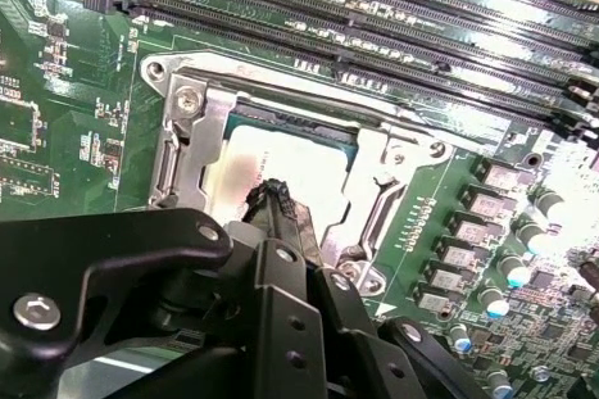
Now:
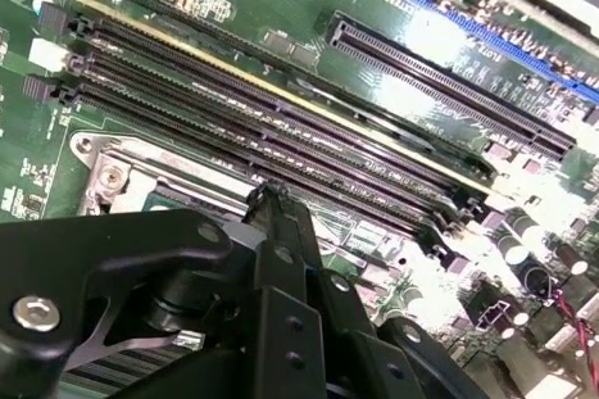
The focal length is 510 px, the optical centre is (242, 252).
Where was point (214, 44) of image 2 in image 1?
out of view
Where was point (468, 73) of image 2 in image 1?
out of view
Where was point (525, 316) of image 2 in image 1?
out of view
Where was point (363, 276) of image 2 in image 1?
[486, 182]
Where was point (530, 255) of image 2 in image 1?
out of view
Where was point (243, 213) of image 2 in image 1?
[336, 122]
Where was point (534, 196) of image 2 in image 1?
out of view
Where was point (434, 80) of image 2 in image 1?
out of view
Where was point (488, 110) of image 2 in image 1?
out of view
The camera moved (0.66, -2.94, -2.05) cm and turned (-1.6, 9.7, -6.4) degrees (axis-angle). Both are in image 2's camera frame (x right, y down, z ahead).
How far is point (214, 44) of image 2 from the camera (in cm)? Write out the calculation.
Same point in image 1: out of view, so can't triangulate
Estimated depth ~ 15.2 cm
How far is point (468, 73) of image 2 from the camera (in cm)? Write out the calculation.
Same point in image 1: out of view, so can't triangulate
Estimated depth ~ 16.2 cm
